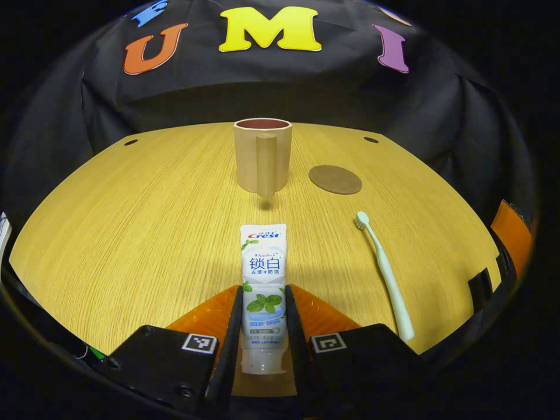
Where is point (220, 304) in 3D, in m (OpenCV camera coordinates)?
(-0.040, 0.074, 0.109)

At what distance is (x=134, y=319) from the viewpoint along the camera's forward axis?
0.102 metres

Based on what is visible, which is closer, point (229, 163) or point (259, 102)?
point (229, 163)

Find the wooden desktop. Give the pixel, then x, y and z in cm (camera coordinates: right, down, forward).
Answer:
(139, 233), at (-17.1, 3.2, 18.0)

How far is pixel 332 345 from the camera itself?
5.9cm

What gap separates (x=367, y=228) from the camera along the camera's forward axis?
0.200 metres

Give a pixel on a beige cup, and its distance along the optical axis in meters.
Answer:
(263, 154), 0.181 meters

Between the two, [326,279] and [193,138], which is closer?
[326,279]

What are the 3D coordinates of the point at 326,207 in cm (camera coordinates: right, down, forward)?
(6.2, -0.4, 24.0)

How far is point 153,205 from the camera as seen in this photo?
220 mm

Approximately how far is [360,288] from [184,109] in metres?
0.730

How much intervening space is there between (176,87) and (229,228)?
2.072 ft

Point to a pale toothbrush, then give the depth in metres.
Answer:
(387, 273), 0.155 metres

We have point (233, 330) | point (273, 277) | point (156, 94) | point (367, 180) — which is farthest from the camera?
point (156, 94)

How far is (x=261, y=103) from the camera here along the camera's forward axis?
20.82 inches

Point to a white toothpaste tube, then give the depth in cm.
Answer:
[262,274], 12.7 cm

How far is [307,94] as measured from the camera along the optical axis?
0.511 metres

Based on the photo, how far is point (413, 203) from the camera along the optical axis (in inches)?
10.35

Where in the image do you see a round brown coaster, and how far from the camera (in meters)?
[335, 179], 0.294 meters

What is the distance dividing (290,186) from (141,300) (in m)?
0.251

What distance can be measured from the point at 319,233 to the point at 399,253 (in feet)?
0.348

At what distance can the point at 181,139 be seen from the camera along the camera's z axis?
1.418 ft
